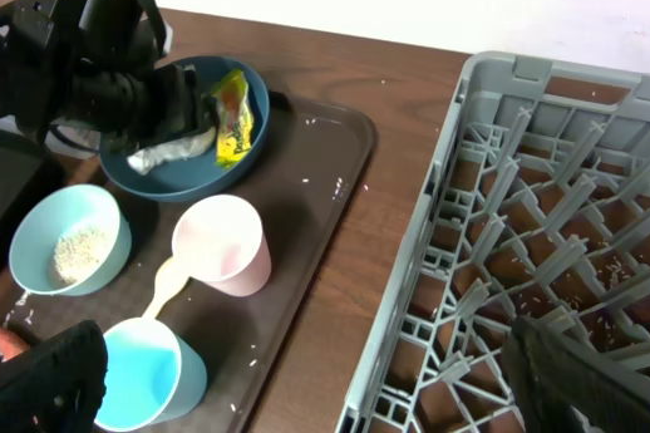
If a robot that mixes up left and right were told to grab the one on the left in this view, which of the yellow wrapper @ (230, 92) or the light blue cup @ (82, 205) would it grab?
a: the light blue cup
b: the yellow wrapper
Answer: b
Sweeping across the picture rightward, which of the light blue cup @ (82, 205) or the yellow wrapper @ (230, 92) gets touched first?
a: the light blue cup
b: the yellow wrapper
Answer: a
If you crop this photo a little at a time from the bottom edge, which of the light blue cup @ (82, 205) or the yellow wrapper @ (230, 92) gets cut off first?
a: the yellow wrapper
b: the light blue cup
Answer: b
